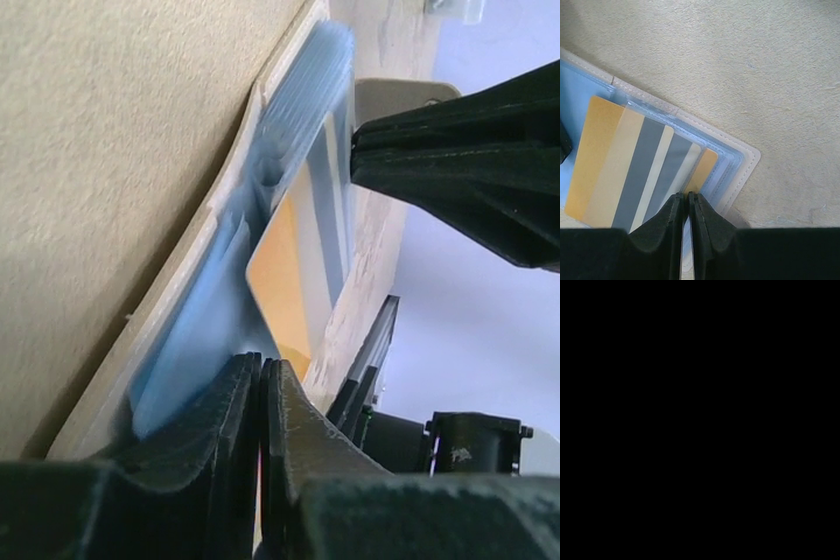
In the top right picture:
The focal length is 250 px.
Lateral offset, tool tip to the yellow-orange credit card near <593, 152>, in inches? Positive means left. 2.2
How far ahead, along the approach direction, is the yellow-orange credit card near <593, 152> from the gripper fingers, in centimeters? 2.7
